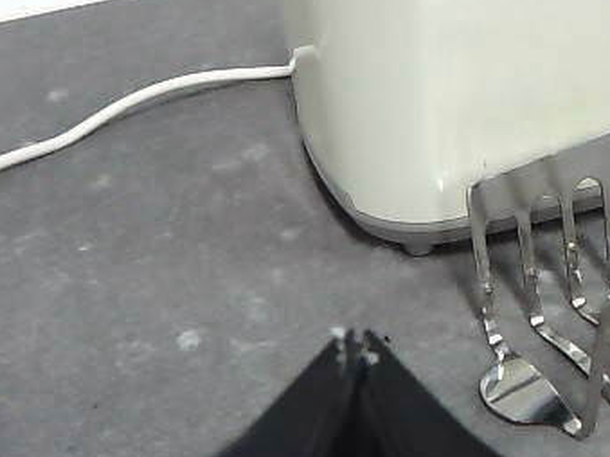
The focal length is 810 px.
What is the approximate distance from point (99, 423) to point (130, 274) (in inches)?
3.51

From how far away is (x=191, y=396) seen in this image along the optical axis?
306mm

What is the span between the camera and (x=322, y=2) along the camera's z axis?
29.9 centimetres

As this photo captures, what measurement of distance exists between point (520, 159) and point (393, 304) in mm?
78

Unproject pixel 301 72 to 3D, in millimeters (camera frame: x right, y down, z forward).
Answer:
(-2, -71, 371)

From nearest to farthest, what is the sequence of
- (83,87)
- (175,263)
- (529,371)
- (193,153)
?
(529,371), (175,263), (193,153), (83,87)

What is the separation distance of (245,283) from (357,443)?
0.24m

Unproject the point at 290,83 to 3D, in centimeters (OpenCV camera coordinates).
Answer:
(-0.9, -9.3, 52.4)

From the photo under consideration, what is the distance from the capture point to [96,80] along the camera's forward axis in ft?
1.90

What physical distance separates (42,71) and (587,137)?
42.6 cm

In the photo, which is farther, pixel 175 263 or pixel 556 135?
pixel 175 263

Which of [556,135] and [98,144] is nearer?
[556,135]

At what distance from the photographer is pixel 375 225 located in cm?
34.4

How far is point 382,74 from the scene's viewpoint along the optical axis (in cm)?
29.8

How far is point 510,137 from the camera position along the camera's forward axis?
311 millimetres

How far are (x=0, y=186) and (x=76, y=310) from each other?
0.457ft

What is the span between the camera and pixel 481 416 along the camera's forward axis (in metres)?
0.28

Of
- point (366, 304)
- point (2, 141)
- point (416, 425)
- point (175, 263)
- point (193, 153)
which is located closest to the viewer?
point (416, 425)

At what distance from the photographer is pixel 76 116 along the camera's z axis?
0.53 m

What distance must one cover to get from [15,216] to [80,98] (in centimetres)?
14.5

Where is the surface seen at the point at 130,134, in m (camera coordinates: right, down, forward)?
(-0.105, -0.057, 0.499)

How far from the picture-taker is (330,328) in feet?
1.07

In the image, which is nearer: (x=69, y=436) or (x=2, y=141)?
(x=69, y=436)
